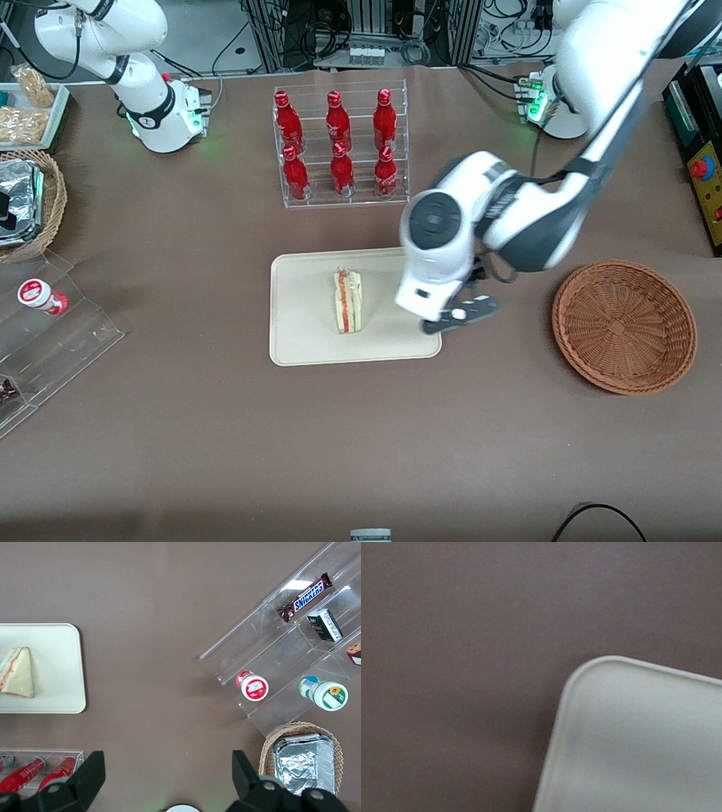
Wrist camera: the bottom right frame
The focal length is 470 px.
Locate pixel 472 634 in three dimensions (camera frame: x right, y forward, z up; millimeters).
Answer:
(-51, 345, 31)

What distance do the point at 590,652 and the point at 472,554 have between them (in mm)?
109

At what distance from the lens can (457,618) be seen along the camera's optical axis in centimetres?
34.5

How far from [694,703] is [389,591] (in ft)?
0.766

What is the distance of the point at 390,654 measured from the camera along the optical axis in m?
0.353

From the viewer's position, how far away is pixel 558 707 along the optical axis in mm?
343

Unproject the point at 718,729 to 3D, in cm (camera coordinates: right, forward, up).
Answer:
(12.2, 33.1, -3.7)

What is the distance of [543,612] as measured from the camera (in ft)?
1.110

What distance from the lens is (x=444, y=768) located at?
0.357 metres

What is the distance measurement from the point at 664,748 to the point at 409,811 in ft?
0.669

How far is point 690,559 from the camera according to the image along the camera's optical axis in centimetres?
32.6

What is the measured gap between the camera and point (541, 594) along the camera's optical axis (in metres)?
0.338

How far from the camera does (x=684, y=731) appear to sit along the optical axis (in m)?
0.333

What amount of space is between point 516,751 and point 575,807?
0.062m

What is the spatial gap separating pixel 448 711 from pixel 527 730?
0.062 m

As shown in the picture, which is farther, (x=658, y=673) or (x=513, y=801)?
(x=513, y=801)

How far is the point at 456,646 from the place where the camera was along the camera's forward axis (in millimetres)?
347

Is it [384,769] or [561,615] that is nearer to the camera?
[561,615]

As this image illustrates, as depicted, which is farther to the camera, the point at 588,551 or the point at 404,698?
the point at 404,698

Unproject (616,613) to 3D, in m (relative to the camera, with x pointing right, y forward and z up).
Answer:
(0.051, 0.333, 0.043)
